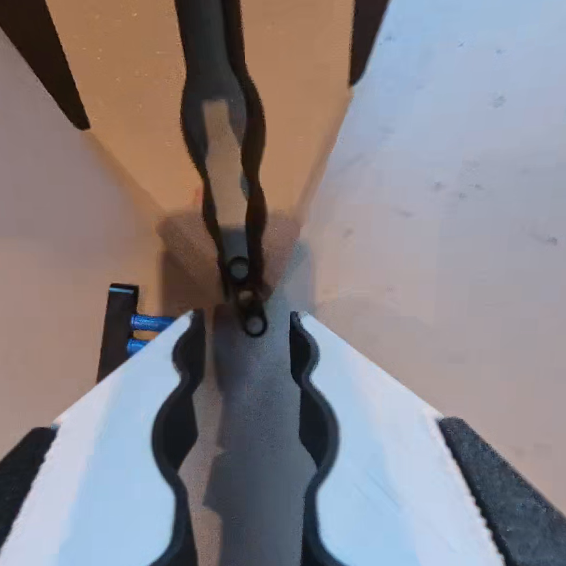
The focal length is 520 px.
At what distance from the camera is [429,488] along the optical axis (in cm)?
7.9

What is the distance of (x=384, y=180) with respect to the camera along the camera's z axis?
0.592 ft

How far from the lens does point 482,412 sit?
0.161m

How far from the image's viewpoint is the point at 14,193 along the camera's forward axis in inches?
7.03

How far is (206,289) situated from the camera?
0.170 meters

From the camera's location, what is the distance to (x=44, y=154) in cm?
18.2
